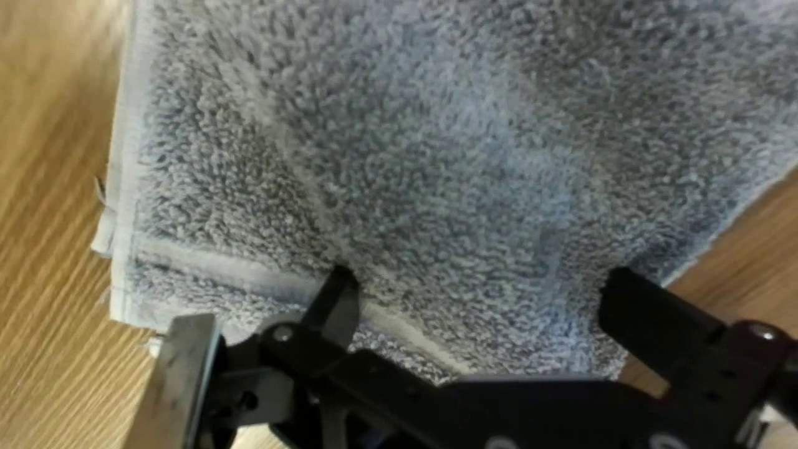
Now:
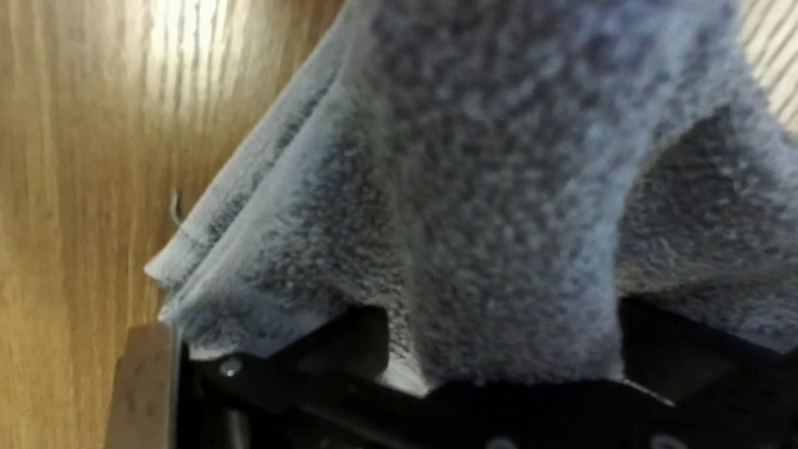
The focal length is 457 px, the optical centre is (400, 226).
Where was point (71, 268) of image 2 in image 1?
out of view
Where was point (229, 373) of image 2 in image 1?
on the gripper
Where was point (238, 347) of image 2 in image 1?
on the gripper
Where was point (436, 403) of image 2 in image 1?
on the gripper
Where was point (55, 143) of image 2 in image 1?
out of view
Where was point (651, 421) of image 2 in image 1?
on the gripper
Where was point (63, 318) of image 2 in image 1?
out of view
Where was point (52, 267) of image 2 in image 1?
out of view
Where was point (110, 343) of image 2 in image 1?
out of view
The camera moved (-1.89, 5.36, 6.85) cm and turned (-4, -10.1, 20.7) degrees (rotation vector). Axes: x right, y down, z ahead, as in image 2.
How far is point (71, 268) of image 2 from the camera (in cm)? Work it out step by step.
Match in image 1: out of view, so can't triangulate
Estimated depth ≈ 13.7 cm
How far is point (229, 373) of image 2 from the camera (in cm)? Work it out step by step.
Match in image 1: it moves with the camera, so can't triangulate
Estimated depth ≈ 9.5 cm
